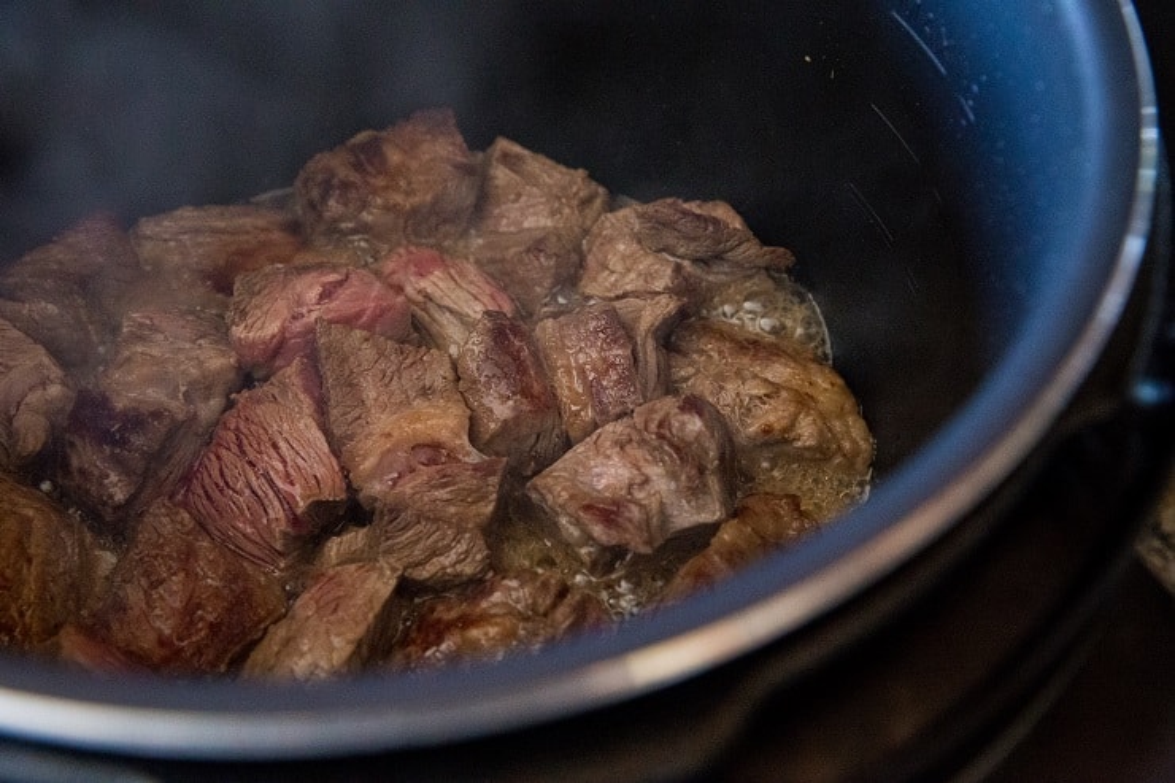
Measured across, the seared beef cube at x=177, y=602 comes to 3.8 centimetres.
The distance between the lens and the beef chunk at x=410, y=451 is 30.1 centimetres.
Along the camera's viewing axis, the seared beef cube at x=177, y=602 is 28.3 centimetres out.
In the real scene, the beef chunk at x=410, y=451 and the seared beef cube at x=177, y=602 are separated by 4.9 centimetres, point to point.
